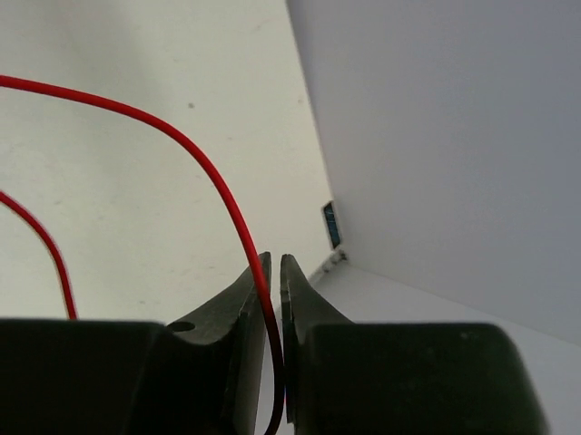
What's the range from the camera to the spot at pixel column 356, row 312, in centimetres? 70.3
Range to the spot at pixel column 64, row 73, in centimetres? 35.7
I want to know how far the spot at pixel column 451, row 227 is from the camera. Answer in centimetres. 56.9
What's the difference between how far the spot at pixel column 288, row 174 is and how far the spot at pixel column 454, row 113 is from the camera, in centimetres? 13.4
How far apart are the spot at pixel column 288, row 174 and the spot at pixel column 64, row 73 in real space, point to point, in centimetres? 33.8
